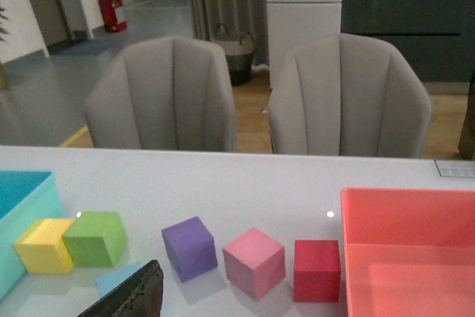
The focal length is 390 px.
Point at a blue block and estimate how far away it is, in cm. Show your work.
Pixel: (189, 244)
Endpoints: (181, 223), (201, 273)
Span in pixels = sqrt((201 - 181)^2 + (273 - 223)^2) = 54 px
Real span ≈ 8.1 cm
Distance = focal length * real span / span in pixels = 390 * 8.1 / 54 = 58.5 cm
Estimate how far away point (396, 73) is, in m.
1.007
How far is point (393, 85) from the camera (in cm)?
101.3
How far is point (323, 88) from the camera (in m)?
1.023
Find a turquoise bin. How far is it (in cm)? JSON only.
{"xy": [39, 201], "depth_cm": 60.4}
